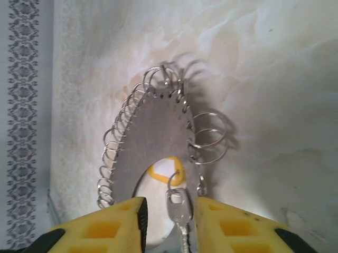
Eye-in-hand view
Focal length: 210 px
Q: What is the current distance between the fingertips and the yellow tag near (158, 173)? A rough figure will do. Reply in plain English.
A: Straight-line range from the fingertips to the yellow tag near (158, 173): 7 centimetres.
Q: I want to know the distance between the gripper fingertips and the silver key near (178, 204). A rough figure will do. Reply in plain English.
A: Straight-line range from the fingertips to the silver key near (178, 204): 4 centimetres.
